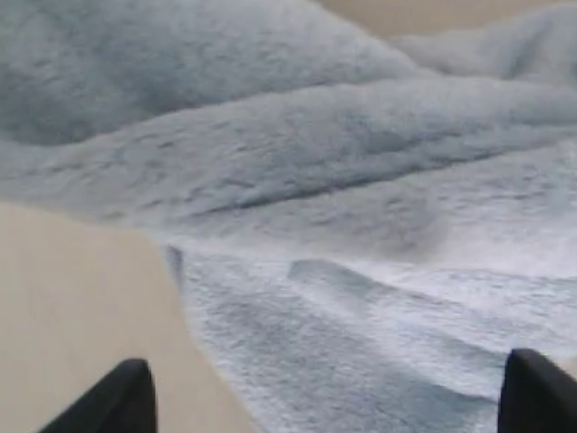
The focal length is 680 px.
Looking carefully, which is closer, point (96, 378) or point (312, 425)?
point (312, 425)

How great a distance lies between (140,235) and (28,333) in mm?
63

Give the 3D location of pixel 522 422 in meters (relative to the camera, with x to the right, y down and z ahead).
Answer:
(0.033, 0.029, 0.097)

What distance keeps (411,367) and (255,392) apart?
0.057 m

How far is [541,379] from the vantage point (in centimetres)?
10.6

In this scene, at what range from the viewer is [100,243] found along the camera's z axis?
306 mm

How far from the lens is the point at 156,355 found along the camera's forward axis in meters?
0.275

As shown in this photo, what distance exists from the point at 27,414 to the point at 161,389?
0.060m

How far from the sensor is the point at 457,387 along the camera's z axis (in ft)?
0.696

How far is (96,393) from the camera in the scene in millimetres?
103

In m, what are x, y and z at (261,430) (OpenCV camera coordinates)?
(-0.009, 0.075, 0.240)

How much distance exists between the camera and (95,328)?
11.42 inches

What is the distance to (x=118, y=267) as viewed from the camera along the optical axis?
0.977ft

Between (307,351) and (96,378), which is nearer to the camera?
(307,351)

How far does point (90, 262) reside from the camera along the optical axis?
0.304 metres

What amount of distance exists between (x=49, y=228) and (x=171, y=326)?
0.084 m

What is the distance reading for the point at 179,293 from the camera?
255 millimetres

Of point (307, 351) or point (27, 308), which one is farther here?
point (27, 308)

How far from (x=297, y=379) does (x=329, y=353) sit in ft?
0.048

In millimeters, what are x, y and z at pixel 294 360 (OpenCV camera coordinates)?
(2, 49, 232)

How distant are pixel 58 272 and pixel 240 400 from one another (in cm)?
11.1
